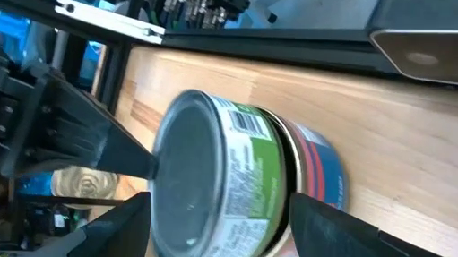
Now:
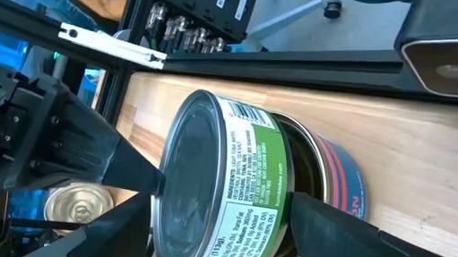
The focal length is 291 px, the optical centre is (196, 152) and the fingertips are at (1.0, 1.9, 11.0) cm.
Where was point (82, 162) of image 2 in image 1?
[76, 148]
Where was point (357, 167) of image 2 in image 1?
[336, 148]
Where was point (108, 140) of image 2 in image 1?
[101, 126]
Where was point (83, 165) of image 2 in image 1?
[77, 151]
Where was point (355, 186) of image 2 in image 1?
[332, 171]
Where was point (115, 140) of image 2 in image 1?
[106, 126]
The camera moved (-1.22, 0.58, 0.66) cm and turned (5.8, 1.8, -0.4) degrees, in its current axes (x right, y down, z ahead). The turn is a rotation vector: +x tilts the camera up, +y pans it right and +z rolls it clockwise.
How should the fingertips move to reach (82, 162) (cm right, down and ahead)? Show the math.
Match in image 1: (76, 148)
Lens distortion: small
Corrected for the turn = (76, 148) rotated by (-5.8, -1.8, 0.4) degrees = (65, 177)
Disparity in x = 65 - 82 = -17 px
Pixels from centre = 65 - 196 = -131 px
Depth = (focal length * move right - pixels from centre * move ahead) / disparity = (291 * (-1.22) - (-131) * 0.66) / (-17) = (-355.02 - (-86.46)) / (-17) = -268.56 / (-17) = 15.8 cm
Right of the camera = (x - centre x) * depth / focal length = (82 - 196) * 15.8 / 291 = -6.2 cm
Down from the camera = (y - centre y) * depth / focal length = (162 - 152) * 15.8 / 291 = 0.5 cm
From the fingertips = (right, down, depth) - fingertips = (-6.2, 0.5, 15.8) - (1.0, 1.9, 11.0) = (-7.2, -1.4, 4.8) cm
Between the fingers? no
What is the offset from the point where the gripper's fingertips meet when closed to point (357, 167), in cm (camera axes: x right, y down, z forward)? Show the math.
Match in image 1: (336, 148)
Lens distortion: small
Corrected for the turn = (336, 148) rotated by (-5.8, -1.8, 0.4) degrees = (325, 178)
Disparity in x = 325 - 357 = -32 px
Pixels from centre = 325 - 196 = 129 px
Depth = (focal length * move right - pixels from centre * move ahead) / disparity = (291 * (-1.22) - 129 * 0.66) / (-32) = (-355.02 - 85.14) / (-32) = -440.16 / (-32) = 13.8 cm
Right of the camera = (x - centre x) * depth / focal length = (357 - 196) * 13.8 / 291 = 7.6 cm
Down from the camera = (y - centre y) * depth / focal length = (167 - 152) * 13.8 / 291 = 0.7 cm
From the fingertips = (right, down, depth) - fingertips = (7.6, 0.7, 13.8) - (1.0, 1.9, 11.0) = (6.6, -1.2, 2.8) cm
Between the fingers? no
